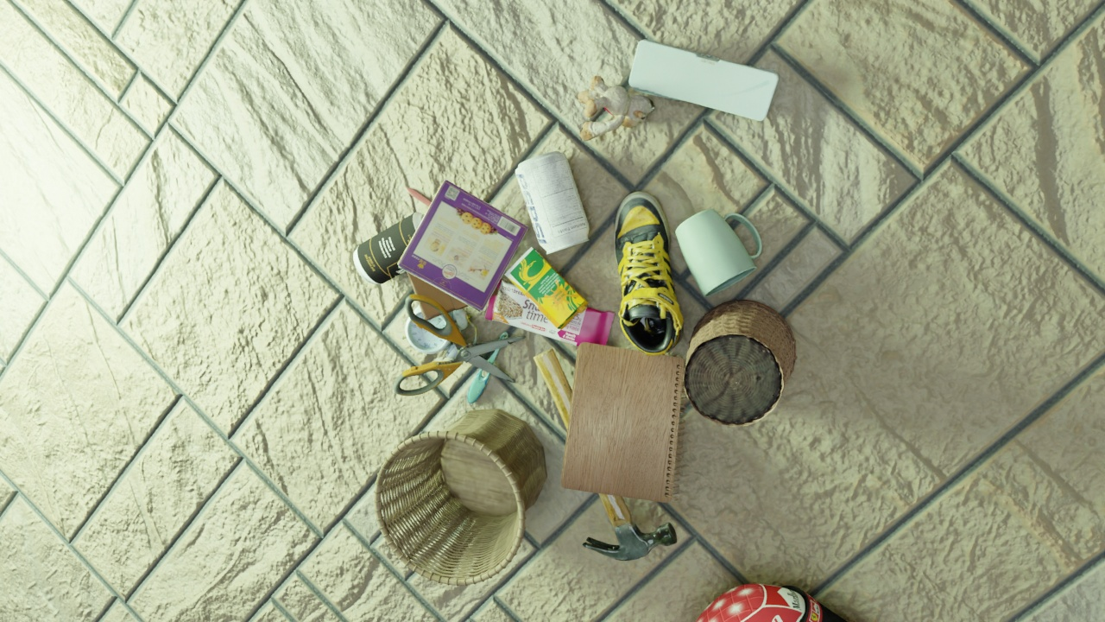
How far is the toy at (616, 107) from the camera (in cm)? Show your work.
Endpoints: (580, 103), (653, 103)
Physical size ≈ 10.4 cm
Size in the image = 653 - 580 = 73 px
Focal length ≈ 790 px
Depth = focal length × physical size / size in the image = 790 × 10.4 / 73 = 112.5 cm
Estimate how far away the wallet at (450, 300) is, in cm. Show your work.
Endpoints: (405, 275), (490, 299)
Physical size ≈ 13.6 cm
Size in the image = √((490 - 405)² + (299 - 275)²) = 88 px
Depth = focal length × physical size / size in the image = 790 × 13.6 / 88 = 122.1 cm
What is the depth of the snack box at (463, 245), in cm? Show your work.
Endpoints: (489, 204), (442, 291)
Physical size ≈ 14.7 cm
Size in the image = √((489 - 442)² + (291 - 204)²) = 99 px
Depth = focal length × physical size / size in the image = 790 × 14.7 / 99 = 117.3 cm
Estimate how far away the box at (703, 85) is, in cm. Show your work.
Endpoints: (632, 62), (772, 98)
Physical size ≈ 20.0 cm
Size in the image = √((772 - 632)² + (98 - 62)²) = 145 px
Depth = focal length × physical size / size in the image = 790 × 20.0 / 145 = 109.0 cm
